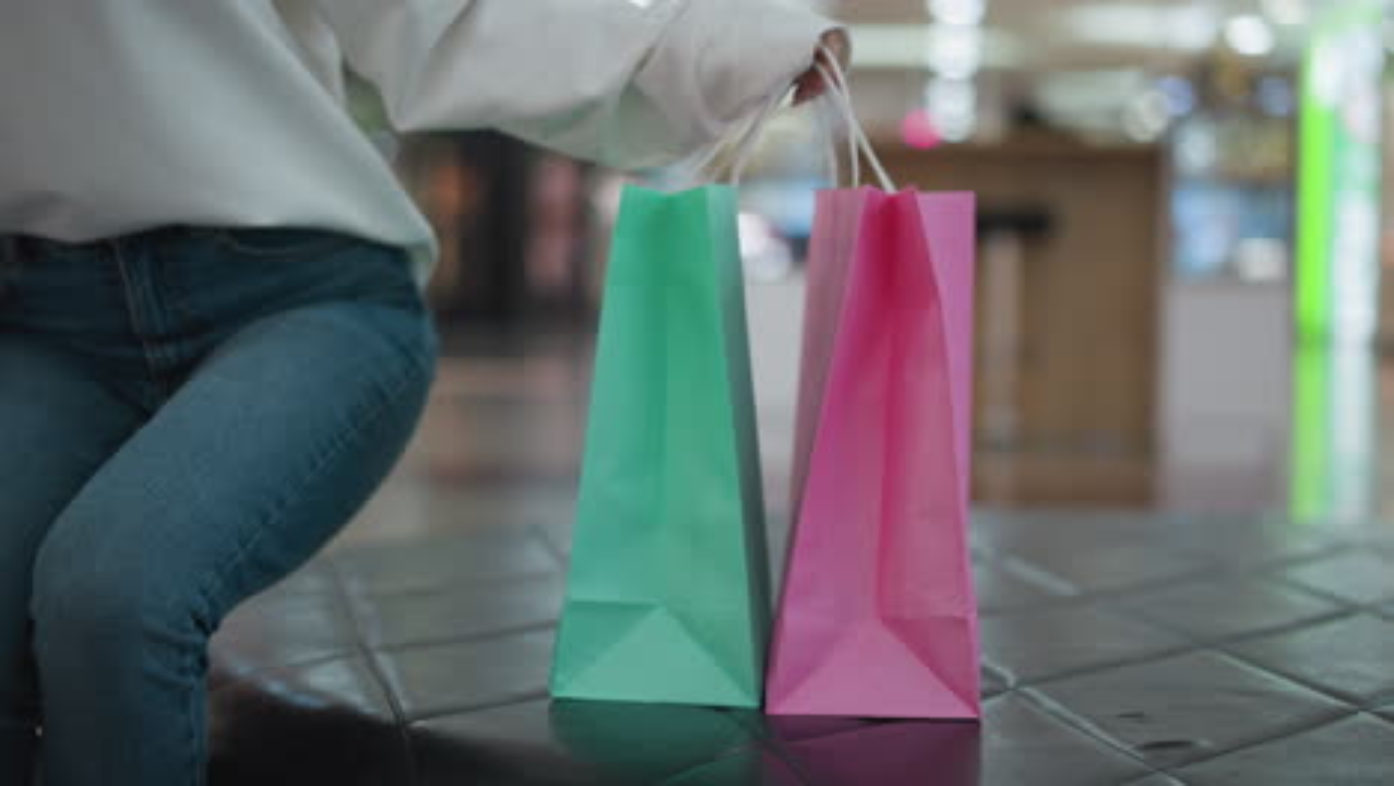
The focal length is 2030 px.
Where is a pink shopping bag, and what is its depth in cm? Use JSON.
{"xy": [880, 468], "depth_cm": 126.0}
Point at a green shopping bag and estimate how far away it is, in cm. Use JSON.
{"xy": [671, 471], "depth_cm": 127.4}
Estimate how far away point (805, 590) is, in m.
1.255
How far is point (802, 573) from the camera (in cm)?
125.4
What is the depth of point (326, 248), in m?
1.329
